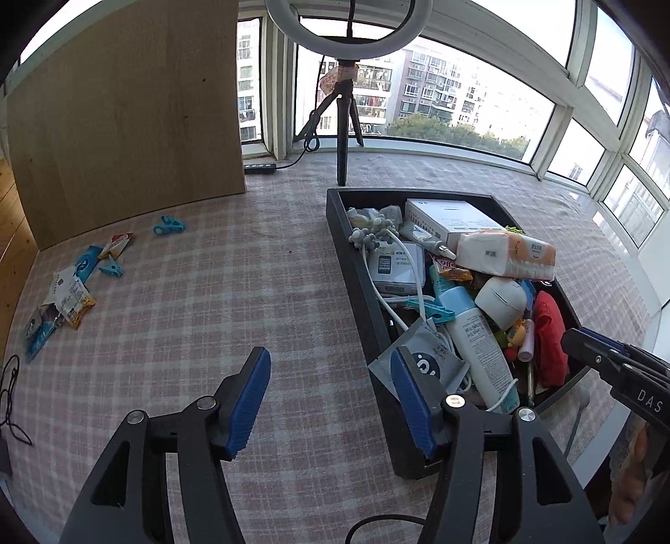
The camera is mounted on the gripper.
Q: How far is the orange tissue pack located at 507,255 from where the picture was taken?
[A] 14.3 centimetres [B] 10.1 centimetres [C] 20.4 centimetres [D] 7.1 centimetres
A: C
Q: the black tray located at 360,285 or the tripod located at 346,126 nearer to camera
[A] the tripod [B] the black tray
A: B
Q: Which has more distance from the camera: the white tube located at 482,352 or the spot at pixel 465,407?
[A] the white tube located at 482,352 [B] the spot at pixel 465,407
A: A
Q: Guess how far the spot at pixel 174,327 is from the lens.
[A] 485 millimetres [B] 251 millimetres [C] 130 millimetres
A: B
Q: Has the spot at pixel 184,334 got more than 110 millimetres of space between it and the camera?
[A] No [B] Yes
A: B
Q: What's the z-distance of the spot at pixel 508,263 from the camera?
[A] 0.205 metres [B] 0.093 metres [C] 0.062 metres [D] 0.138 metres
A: A
